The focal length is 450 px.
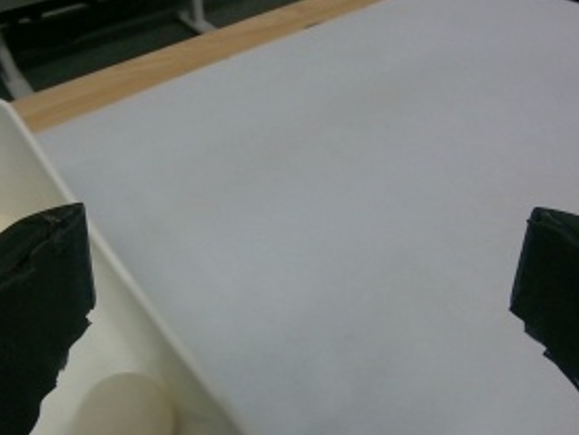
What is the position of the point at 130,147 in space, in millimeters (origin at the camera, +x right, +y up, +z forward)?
(-123, 54, 340)

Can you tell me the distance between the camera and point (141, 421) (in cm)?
19.7

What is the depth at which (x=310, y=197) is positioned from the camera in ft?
1.021

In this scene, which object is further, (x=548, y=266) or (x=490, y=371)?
(x=490, y=371)

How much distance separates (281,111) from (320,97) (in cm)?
4.2

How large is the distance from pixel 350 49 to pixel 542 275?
0.419 meters

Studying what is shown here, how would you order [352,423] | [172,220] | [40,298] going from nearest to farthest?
[40,298] → [352,423] → [172,220]

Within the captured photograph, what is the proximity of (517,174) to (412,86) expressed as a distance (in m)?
0.129

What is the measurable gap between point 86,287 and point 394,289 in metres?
0.206

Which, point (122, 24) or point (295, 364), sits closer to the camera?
point (295, 364)

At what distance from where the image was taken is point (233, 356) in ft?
0.754

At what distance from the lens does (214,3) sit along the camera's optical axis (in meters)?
1.984

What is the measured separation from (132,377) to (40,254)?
0.512 feet

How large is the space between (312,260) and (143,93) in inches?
9.12

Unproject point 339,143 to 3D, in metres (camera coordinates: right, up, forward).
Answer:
(0.038, 0.058, 0.354)

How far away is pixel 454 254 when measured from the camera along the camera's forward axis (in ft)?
0.933

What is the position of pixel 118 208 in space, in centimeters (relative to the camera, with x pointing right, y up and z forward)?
(-11.5, 0.6, 29.5)

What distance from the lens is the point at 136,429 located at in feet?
0.646

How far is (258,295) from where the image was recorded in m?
0.256

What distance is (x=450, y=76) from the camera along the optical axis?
1.419ft

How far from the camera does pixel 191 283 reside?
25.9cm

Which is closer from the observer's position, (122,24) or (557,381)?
(557,381)

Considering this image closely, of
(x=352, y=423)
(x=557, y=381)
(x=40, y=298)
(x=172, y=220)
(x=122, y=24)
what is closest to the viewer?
(x=40, y=298)
